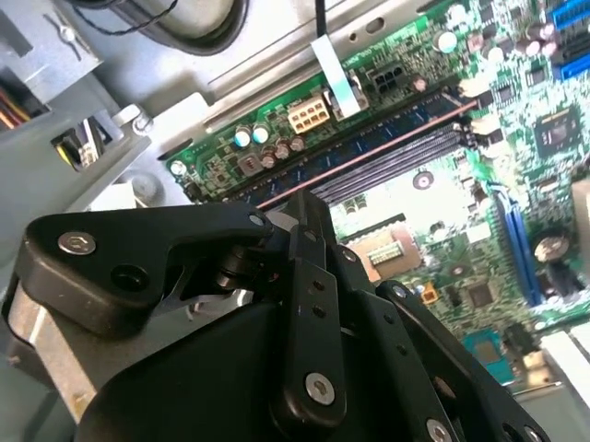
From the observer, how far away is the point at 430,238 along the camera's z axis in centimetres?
23.0

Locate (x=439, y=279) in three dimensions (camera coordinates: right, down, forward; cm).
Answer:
(9.9, 4.1, 24.9)

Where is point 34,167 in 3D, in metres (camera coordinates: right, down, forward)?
(-0.093, -0.019, 0.129)

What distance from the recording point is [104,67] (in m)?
0.19

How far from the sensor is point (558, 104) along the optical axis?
0.19 m

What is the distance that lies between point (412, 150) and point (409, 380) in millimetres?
145

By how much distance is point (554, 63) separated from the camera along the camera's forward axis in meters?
0.17

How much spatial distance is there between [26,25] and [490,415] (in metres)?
0.19

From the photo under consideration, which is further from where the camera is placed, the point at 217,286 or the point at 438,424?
the point at 217,286

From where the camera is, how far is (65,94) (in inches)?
6.28

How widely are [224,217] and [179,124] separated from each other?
0.12 m

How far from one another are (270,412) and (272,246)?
0.184 feet

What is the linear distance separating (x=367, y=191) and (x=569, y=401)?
0.19 m

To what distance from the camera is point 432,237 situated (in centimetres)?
23.0

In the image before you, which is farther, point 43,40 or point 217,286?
point 43,40

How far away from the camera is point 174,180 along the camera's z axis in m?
0.22

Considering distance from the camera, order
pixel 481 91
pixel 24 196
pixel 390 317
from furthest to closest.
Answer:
1. pixel 481 91
2. pixel 24 196
3. pixel 390 317

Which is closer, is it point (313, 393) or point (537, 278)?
point (313, 393)

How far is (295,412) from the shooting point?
58 mm

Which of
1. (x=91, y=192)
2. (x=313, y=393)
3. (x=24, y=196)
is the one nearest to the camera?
(x=313, y=393)

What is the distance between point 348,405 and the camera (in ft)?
0.23

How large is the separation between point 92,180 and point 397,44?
0.15 m

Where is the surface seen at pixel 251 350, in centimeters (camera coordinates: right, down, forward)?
(-0.9, 2.6, 7.3)
